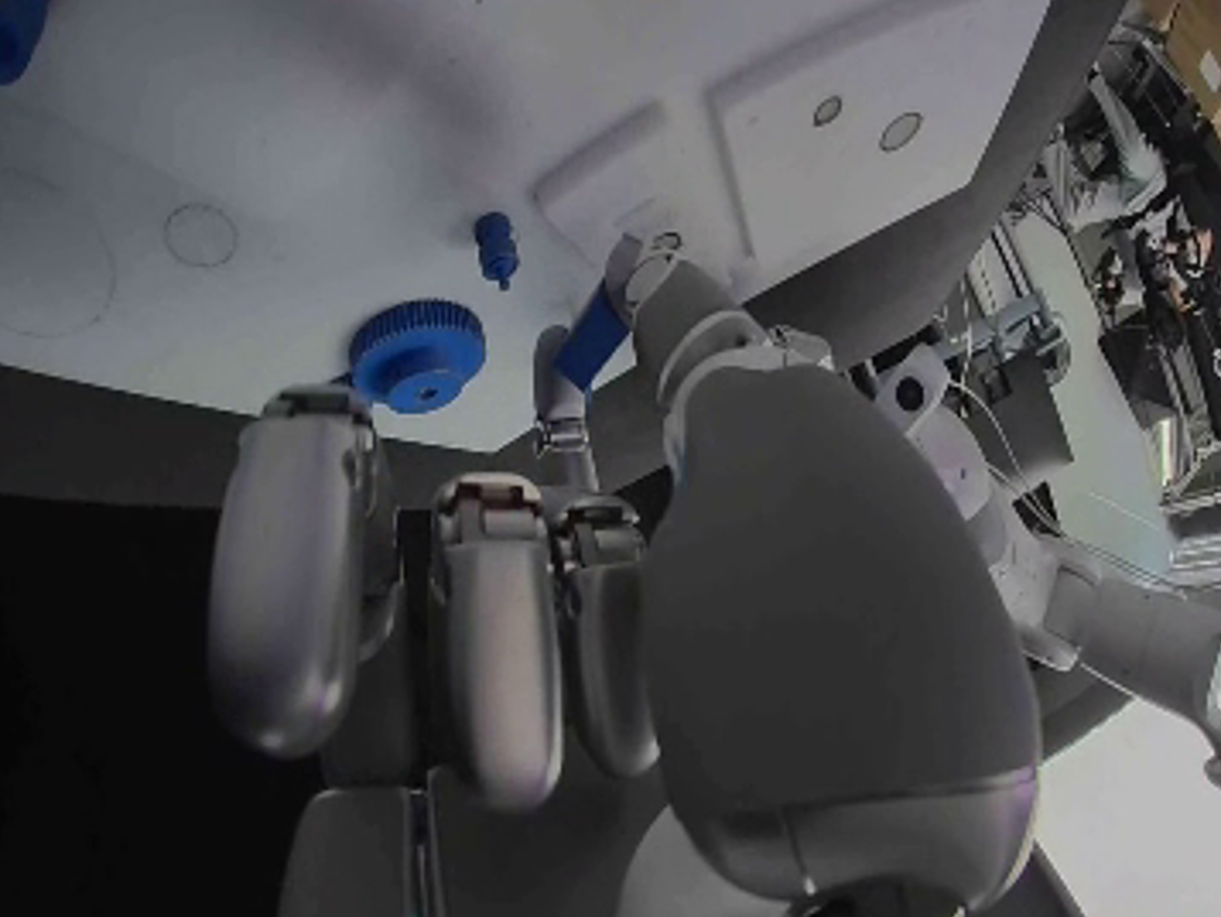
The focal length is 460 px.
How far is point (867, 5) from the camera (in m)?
0.120
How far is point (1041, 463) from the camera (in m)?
1.204
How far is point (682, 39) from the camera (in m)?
0.117
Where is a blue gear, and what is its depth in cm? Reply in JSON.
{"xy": [415, 357], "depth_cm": 17.5}
